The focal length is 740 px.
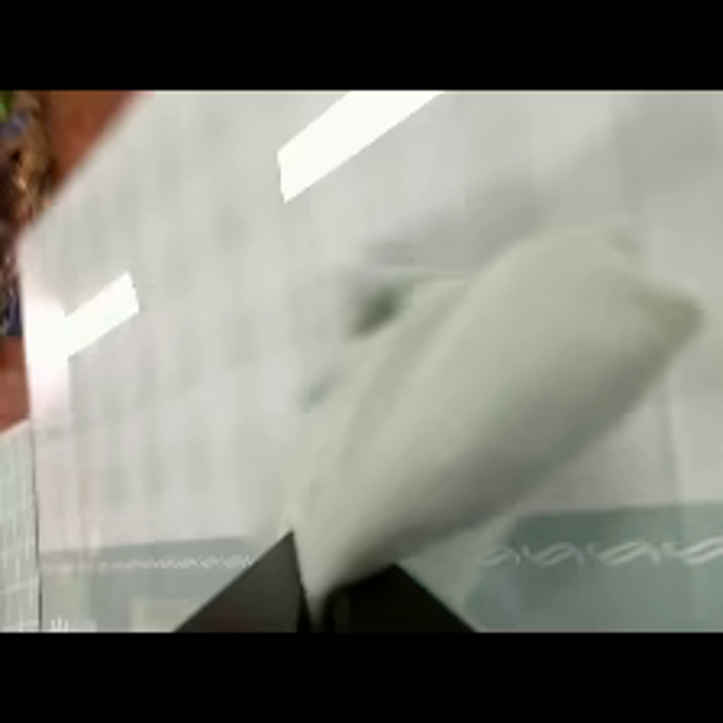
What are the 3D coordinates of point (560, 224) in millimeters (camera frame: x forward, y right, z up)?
(328, 109, 79)

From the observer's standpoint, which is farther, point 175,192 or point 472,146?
point 175,192

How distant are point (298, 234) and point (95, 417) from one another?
0.34 metres

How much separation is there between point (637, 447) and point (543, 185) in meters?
0.12

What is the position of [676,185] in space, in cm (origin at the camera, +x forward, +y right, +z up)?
(28.7, 14.0, 8.4)

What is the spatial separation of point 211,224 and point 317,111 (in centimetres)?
13.5

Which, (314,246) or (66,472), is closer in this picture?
(314,246)

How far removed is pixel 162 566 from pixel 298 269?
0.925 feet

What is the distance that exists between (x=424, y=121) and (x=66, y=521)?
569mm

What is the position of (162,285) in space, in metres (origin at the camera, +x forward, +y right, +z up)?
(0.614, -0.125, 0.097)

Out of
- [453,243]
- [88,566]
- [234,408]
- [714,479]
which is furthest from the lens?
[88,566]

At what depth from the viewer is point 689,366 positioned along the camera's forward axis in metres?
0.29

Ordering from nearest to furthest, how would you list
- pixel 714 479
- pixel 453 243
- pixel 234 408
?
pixel 714 479, pixel 453 243, pixel 234 408

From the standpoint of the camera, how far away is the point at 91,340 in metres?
0.73

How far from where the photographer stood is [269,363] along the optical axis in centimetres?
50.0

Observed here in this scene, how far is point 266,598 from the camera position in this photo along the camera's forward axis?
0.14m

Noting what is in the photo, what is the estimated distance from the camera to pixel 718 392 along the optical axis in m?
0.28

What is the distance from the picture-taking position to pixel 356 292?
432 mm

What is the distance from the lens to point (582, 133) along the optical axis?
1.037ft

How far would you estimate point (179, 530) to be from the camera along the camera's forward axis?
23.21 inches

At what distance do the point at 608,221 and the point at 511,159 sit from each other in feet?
0.20

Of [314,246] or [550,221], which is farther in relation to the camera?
[314,246]

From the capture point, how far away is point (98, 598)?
0.71 m
